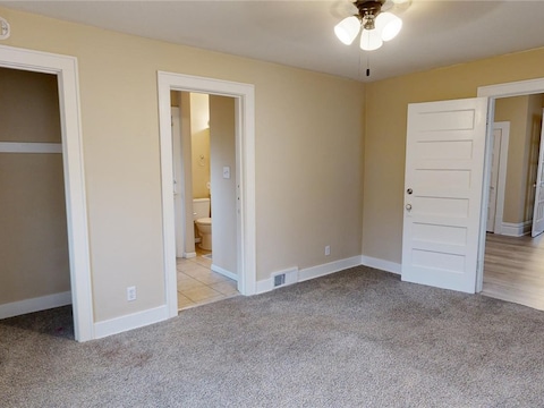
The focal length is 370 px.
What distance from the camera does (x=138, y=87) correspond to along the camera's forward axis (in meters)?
2.91

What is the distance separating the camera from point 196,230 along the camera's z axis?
6051mm

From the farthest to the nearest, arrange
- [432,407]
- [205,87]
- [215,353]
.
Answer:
1. [205,87]
2. [215,353]
3. [432,407]

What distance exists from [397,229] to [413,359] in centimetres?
215

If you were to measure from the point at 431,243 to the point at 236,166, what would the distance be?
226 cm

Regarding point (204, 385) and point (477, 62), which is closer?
point (204, 385)

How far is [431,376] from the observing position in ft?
7.78

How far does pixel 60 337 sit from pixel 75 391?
2.64 feet

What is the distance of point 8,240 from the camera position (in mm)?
3246

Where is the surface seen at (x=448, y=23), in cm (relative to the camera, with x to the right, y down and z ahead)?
(125, -128, 262)

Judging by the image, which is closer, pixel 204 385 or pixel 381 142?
pixel 204 385

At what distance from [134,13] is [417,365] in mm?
3017

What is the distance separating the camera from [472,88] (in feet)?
12.2

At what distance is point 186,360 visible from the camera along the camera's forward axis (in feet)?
8.42

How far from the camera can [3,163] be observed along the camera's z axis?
3.17m

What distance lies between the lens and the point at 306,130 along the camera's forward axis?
409cm

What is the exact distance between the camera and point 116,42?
277 centimetres

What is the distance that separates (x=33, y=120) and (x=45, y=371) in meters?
2.14

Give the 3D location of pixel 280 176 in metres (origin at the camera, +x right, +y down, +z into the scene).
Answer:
(0.09, -0.30, 3.92)

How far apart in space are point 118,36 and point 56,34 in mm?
424

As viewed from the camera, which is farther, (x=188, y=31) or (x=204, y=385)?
(x=188, y=31)

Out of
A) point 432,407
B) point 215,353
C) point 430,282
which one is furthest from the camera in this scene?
point 430,282

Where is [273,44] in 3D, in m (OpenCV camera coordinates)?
(0.01, -1.34, 3.11)
